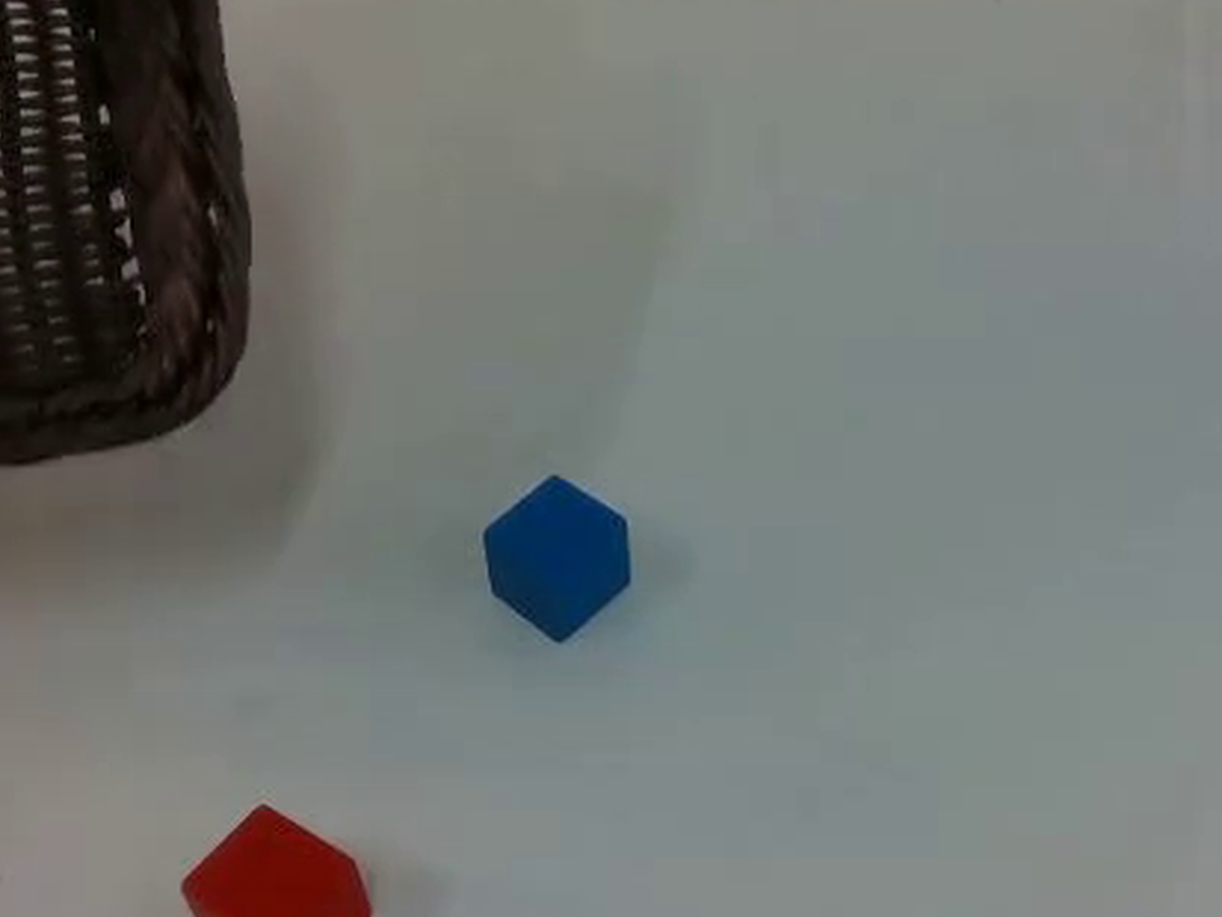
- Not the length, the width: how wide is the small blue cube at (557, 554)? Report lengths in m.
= 0.040
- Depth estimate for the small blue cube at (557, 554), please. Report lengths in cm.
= 49.2
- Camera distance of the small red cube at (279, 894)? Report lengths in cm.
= 42.4
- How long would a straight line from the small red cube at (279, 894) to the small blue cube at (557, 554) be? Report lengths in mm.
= 122
